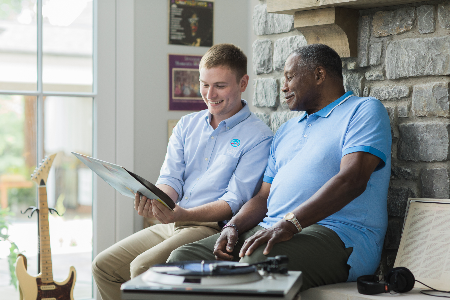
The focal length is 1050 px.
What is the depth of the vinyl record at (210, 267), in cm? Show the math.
Edges: (150, 267), (256, 268)
True size ≈ 34.9 cm
Size in pixels = √((256 - 150)² + (268 - 267)²) = 106 px
Depth = focal length · true size / size in pixels = 1050 · 34.9 / 106 = 345.7 cm
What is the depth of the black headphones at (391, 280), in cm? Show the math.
Edges: (357, 283), (414, 278)
True size ≈ 20.6 cm
Size in pixels = √((414 - 357)² + (283 - 278)²) = 57 px
Depth = focal length · true size / size in pixels = 1050 · 20.6 / 57 = 379.5 cm
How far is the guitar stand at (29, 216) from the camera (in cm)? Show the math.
Edges: (21, 210), (39, 272)
True size ≈ 26.9 cm
Size in pixels = √((39 - 21)² + (272 - 210)²) = 65 px
Depth = focal length · true size / size in pixels = 1050 · 26.9 / 65 = 434.5 cm
